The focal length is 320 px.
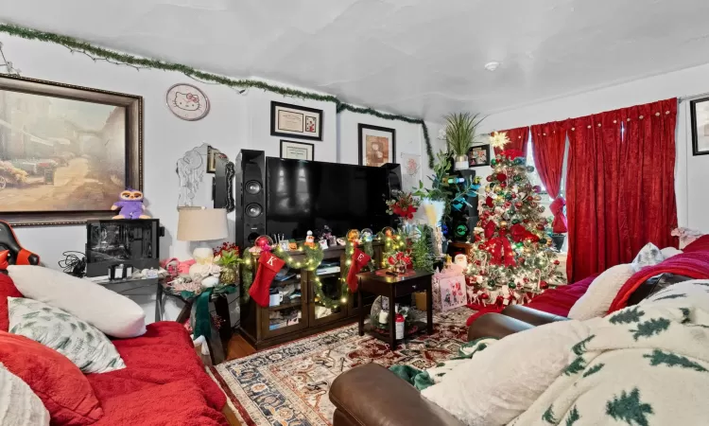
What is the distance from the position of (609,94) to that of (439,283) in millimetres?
2852

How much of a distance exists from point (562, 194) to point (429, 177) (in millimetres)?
1711

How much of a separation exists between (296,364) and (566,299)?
210cm

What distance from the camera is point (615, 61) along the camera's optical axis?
2.97 meters

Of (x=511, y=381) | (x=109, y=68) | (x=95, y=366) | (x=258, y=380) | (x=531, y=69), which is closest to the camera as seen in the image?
(x=511, y=381)

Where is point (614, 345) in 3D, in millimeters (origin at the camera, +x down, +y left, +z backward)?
(280, -553, -683)

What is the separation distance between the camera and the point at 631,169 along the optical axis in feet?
11.2

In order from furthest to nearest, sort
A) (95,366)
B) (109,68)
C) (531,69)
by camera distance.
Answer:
(531,69) → (109,68) → (95,366)

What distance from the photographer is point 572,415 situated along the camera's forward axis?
2.13 ft

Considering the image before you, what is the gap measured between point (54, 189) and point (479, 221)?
4040 millimetres

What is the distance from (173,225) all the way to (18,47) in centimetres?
163

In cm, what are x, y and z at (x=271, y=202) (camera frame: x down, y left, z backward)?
(-10, 79, -307)

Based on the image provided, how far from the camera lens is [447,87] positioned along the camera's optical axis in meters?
3.59

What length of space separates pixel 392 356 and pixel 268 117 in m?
2.52

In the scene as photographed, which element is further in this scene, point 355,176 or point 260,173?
point 355,176

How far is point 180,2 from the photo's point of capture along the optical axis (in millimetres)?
2068

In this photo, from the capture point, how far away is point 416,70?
3.12 m

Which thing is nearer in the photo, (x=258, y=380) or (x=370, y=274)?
(x=258, y=380)

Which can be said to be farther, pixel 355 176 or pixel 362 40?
pixel 355 176

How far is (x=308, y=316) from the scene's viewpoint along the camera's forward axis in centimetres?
301

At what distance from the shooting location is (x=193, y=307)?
2635 millimetres

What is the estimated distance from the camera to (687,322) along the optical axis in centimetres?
67

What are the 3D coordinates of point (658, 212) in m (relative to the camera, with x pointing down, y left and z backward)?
(0.00, -3.05, -3.23)
